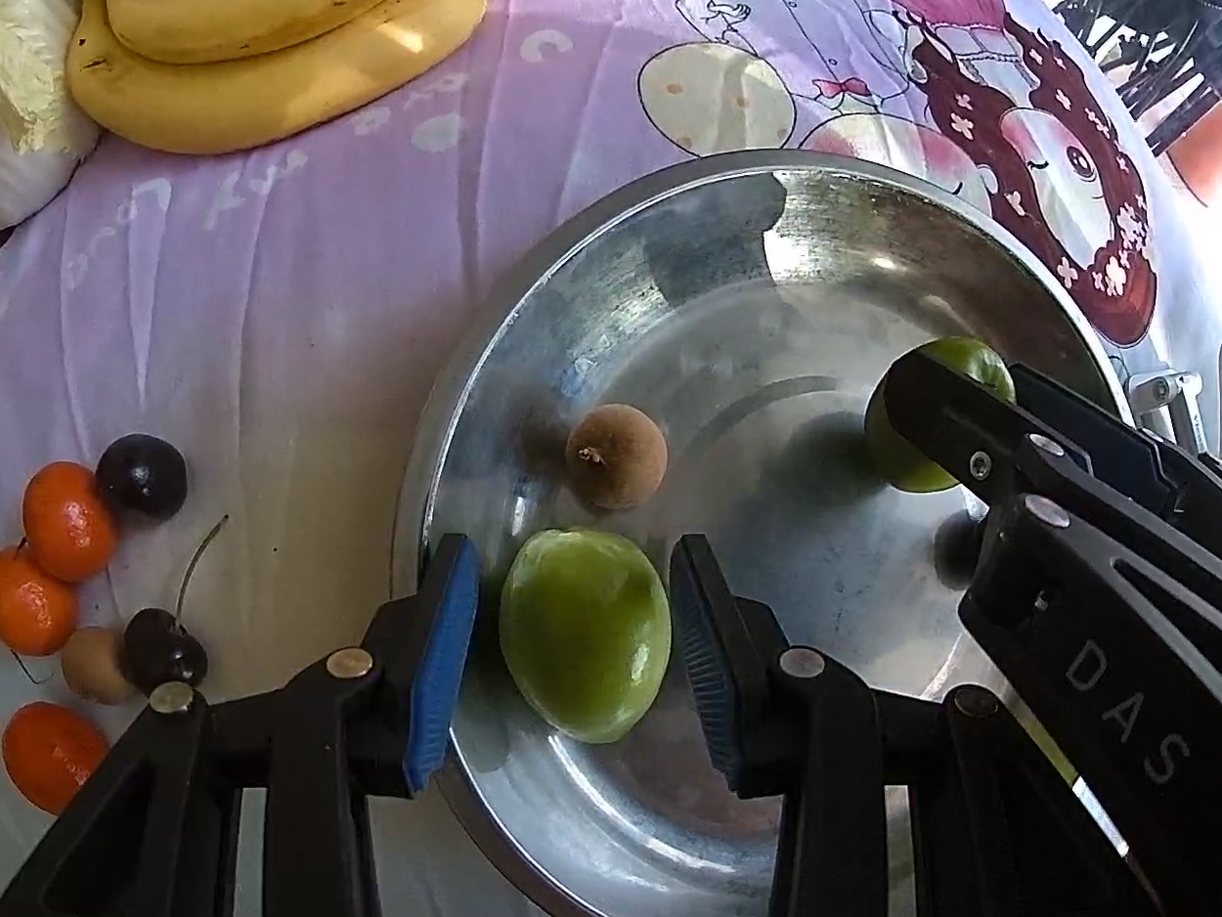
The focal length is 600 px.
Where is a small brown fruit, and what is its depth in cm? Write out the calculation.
Pixel: (618, 457)
Edges: (616, 405), (616, 508)
Size in the image = 508 - 405 = 103 px
Actual size: about 2.6 cm
Depth = focal length * actual size / size in the image = 600 * 2.6 / 103 = 15.1 cm
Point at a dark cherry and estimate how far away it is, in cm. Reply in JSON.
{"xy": [140, 474], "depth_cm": 13.8}
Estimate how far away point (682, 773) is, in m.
0.14
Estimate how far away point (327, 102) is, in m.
0.19
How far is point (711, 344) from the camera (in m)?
0.17
